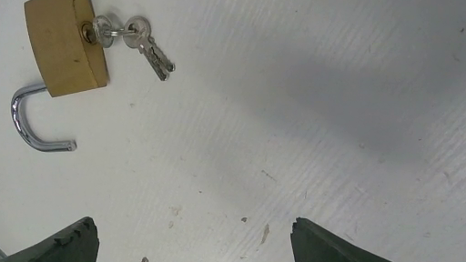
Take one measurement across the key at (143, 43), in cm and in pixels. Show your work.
True size ≈ 4.4 cm
Edge pixels: (129, 19), (165, 80)
Size in the image = √((165 - 129)² + (80 - 19)²) = 71 px
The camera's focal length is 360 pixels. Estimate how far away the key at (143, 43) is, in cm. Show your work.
Depth = focal length × true size / size in the image = 360 × 4.4 / 71 = 22.3 cm
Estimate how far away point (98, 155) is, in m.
0.278
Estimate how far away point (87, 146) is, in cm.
28.1
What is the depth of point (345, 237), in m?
0.205
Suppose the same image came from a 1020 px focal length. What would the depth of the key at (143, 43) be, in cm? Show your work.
Depth = focal length × true size / size in the image = 1020 × 4.4 / 71 = 63.2 cm
